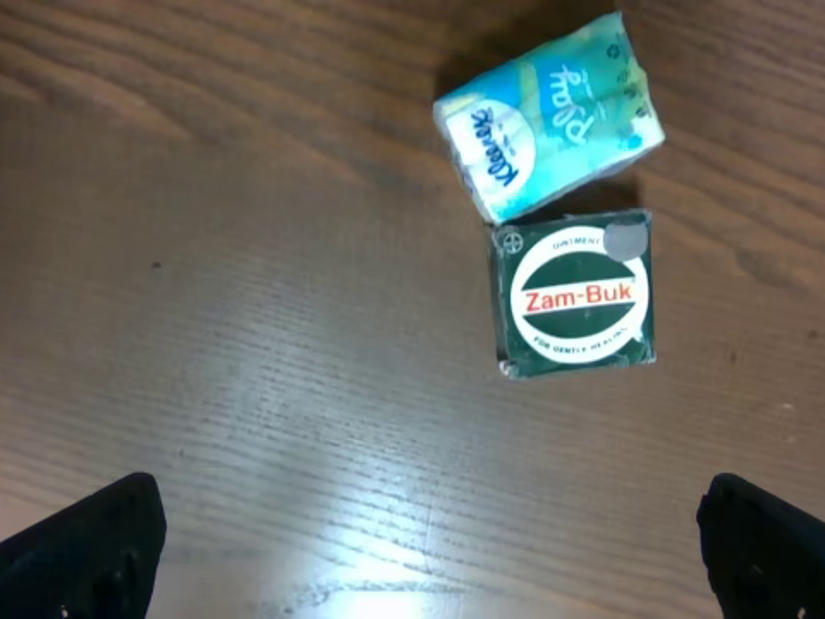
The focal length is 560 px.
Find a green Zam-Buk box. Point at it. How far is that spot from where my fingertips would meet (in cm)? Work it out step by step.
Where the fingertips would meet: pixel (421, 508), depth ≈ 9.5 cm
Green Zam-Buk box: pixel (569, 263), depth ≈ 22.2 cm
Ahead = object depth − fingertip depth = 22.2 − 9.5 = 12.7 cm
Right of the fingertips ≈ 5.7 cm
Down from the fingertips ≈ -5.2 cm
Straight-line distance = √(ahead² + right² + down²) = √(12.7² + 5.7² + (-5.2)²) = 14.9 cm
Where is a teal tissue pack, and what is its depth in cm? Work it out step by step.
Location: (550, 122)
Edge pixels: (459, 167), (645, 77)
Apparent span = √((645 − 459)² + (167 − 77)²) = 207 px
Real span ≈ 7.5 cm
Depth = focal length × real span / apparent span = 560 × 7.5 / 207 = 20.3 cm
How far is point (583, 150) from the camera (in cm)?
20.5
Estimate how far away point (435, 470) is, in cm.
26.3
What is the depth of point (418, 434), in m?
0.259
